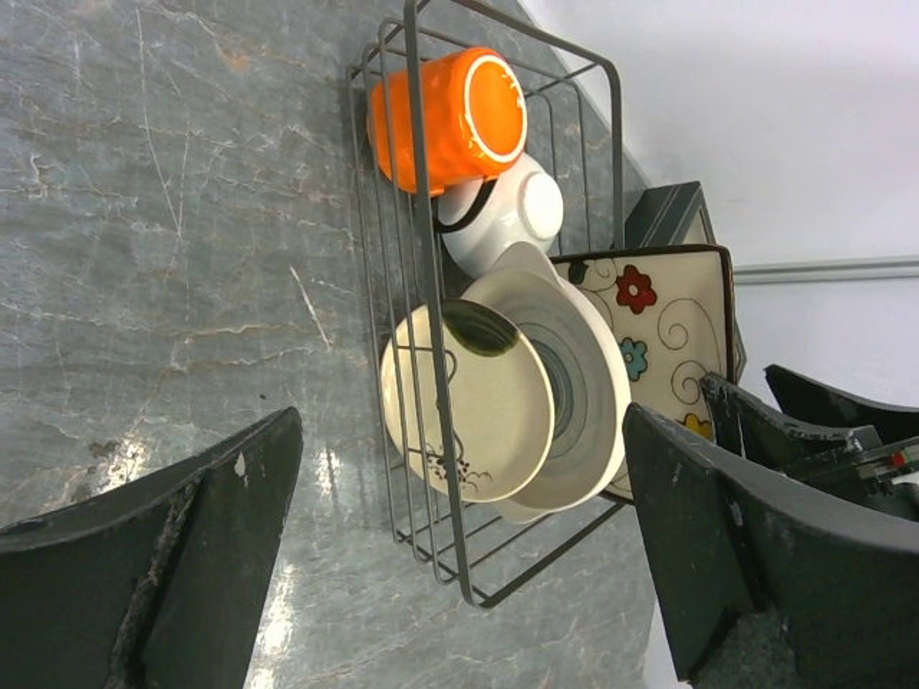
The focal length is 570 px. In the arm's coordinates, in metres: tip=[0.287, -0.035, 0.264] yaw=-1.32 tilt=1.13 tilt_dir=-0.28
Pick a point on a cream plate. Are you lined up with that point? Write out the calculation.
Cream plate: pixel (572, 340)
Where the gripper would land if lowered vertically: (143, 384)
Error right in the image ~ 0.216 m
Error up in the image ~ 0.025 m
Image right, in the arm's axes = (cos(yaw), sin(yaw)) = (cos(-1.32), sin(-1.32)) = (0.248, -0.969)
Image up, in the arm's axes = (-sin(yaw), cos(yaw)) = (0.969, 0.248)
Move = error right * image right + error up * image up = 0.216 * (0.248, -0.969) + 0.025 * (0.969, 0.248) = (0.078, -0.203) m
New position = tip + move = (0.287, -0.035) + (0.078, -0.203) = (0.365, -0.238) m
Length of the move = sqrt(0.078**2 + (-0.203)**2) = 0.217 m
Lined up (within 0.02 m)? 0.217 >= 0.02, so no
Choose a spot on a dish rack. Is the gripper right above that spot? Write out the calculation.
Dish rack: pixel (480, 551)
Where the gripper would land if lowered vertically: (143, 384)
Error right in the image ~ 0.306 m
Error up in the image ~ -0.177 m
Image right, in the arm's axes = (cos(yaw), sin(yaw)) = (cos(-1.32), sin(-1.32)) = (0.248, -0.969)
Image up, in the arm's axes = (-sin(yaw), cos(yaw)) = (0.969, 0.248)
Move = error right * image right + error up * image up = 0.306 * (0.248, -0.969) + (-0.177) * (0.969, 0.248) = (-0.096, -0.340) m
New position = tip + move = (0.287, -0.035) + (-0.096, -0.340) = (0.191, -0.375) m
Length of the move = sqrt((-0.096)**2 + (-0.340)**2) = 0.353 m
Lined up (within 0.02 m)? 0.353 >= 0.02, so no
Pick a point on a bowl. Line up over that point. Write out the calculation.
Bowl: pixel (483, 216)
Where the gripper would land if lowered vertically: (143, 384)
Error right in the image ~ 0.219 m
Error up in the image ~ 0.124 m
Image right, in the arm's axes = (cos(yaw), sin(yaw)) = (cos(-1.32), sin(-1.32)) = (0.248, -0.969)
Image up, in the arm's axes = (-sin(yaw), cos(yaw)) = (0.969, 0.248)
Move = error right * image right + error up * image up = 0.219 * (0.248, -0.969) + 0.124 * (0.969, 0.248) = (0.174, -0.181) m
New position = tip + move = (0.287, -0.035) + (0.174, -0.181) = (0.461, -0.216) m
Length of the move = sqrt(0.174**2 + (-0.181)**2) = 0.251 m
Lined up before moving (within 0.02 m)? 0.251 >= 0.02, so no
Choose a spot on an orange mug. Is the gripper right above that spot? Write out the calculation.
Orange mug: pixel (474, 94)
Where the gripper would land if lowered vertically: (143, 384)
Error right in the image ~ 0.160 m
Error up in the image ~ 0.186 m
Image right, in the arm's axes = (cos(yaw), sin(yaw)) = (cos(-1.32), sin(-1.32)) = (0.248, -0.969)
Image up, in the arm's axes = (-sin(yaw), cos(yaw)) = (0.969, 0.248)
Move = error right * image right + error up * image up = 0.160 * (0.248, -0.969) + 0.186 * (0.969, 0.248) = (0.220, -0.109) m
New position = tip + move = (0.287, -0.035) + (0.220, -0.109) = (0.507, -0.144) m
Length of the move = sqrt(0.220**2 + (-0.109)**2) = 0.246 m
Lined up (within 0.02 m)? 0.246 >= 0.02, so no
